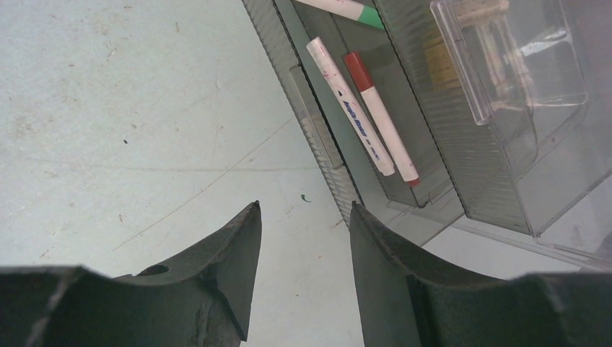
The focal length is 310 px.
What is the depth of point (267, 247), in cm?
29.8
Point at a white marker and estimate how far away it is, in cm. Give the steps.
Pixel: (317, 50)
Endpoints: (312, 41), (390, 174)
Apparent size = √((390 - 312)² + (174 - 41)²) = 154 px
Real size ≈ 12.1 cm
Distance from the camera = focal length × real size / apparent size = 310 × 12.1 / 154 = 24.4 cm
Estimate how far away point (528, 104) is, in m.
0.266
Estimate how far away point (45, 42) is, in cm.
22.8
